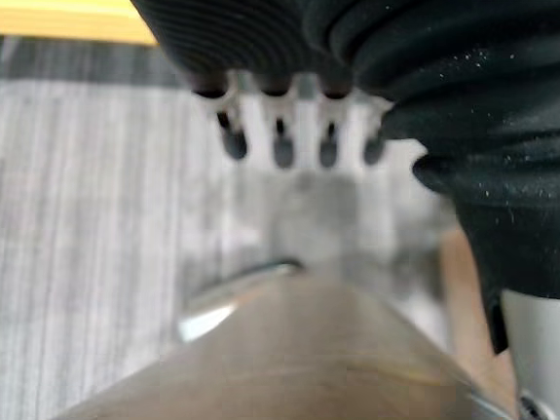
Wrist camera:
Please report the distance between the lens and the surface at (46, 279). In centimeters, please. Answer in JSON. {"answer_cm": 43.4}
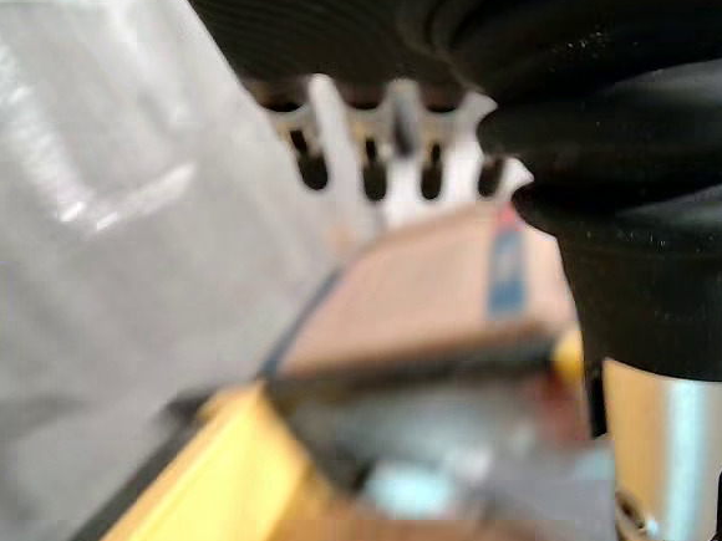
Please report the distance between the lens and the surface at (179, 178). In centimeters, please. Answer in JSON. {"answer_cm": 75.0}
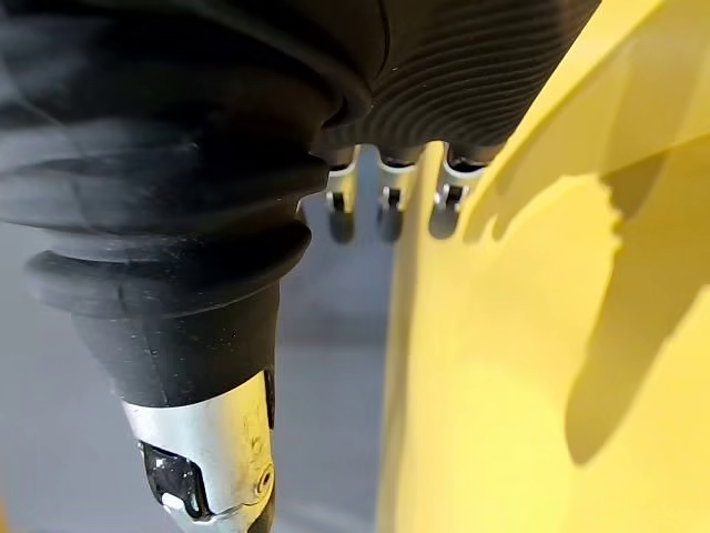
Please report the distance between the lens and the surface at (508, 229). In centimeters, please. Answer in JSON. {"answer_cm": 18.1}
